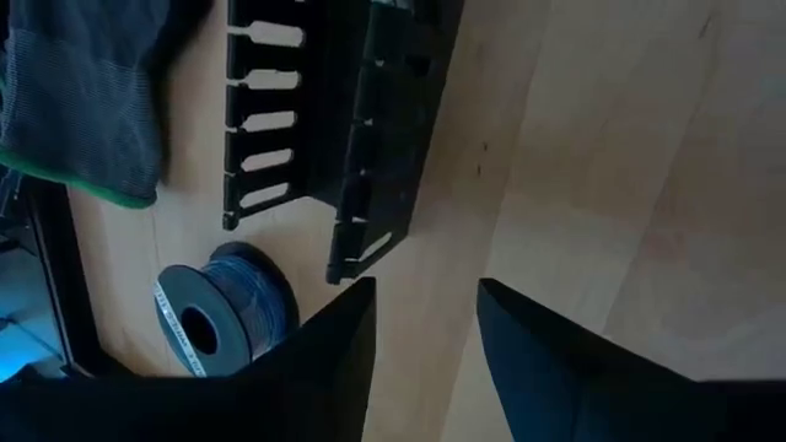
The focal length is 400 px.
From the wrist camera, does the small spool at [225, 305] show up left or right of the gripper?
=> Looks like left.
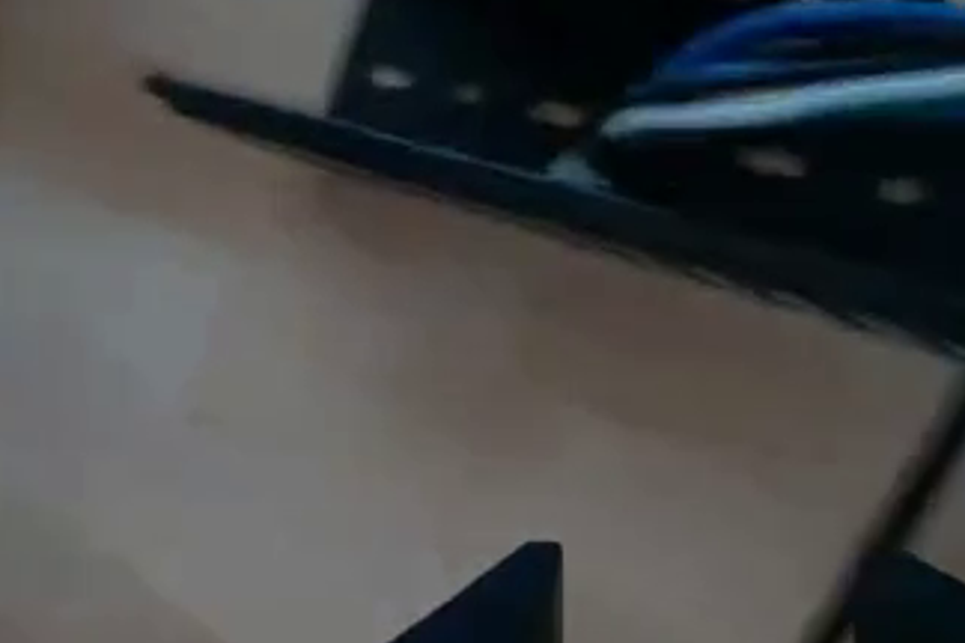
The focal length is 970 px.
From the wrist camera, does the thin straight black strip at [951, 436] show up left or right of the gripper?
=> Looks like right.
